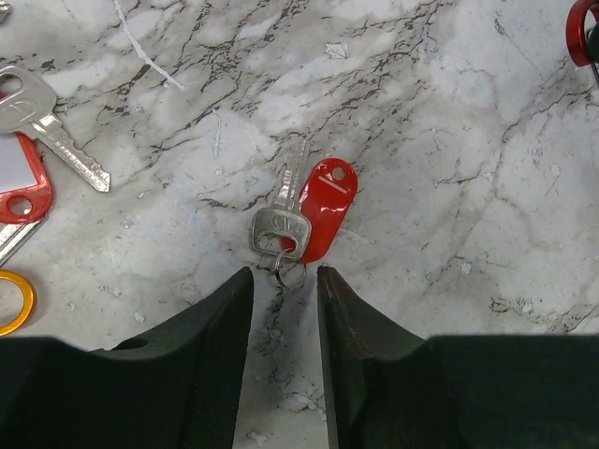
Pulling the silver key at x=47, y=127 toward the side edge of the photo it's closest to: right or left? left
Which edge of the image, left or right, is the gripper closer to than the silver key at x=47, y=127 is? right
